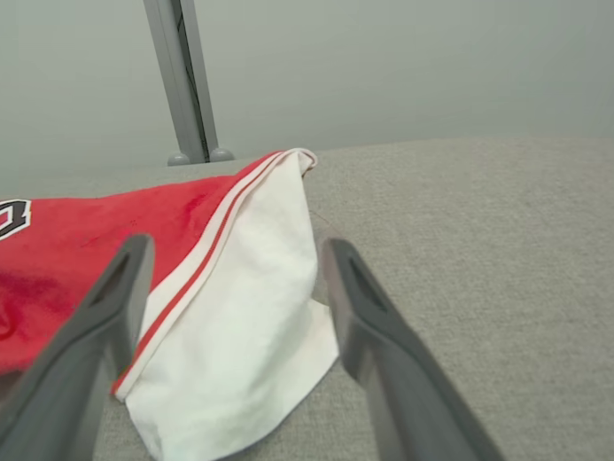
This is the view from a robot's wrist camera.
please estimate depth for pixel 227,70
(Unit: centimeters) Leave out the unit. 61.3
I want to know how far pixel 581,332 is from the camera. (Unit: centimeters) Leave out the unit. 21.7
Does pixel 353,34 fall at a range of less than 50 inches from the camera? yes
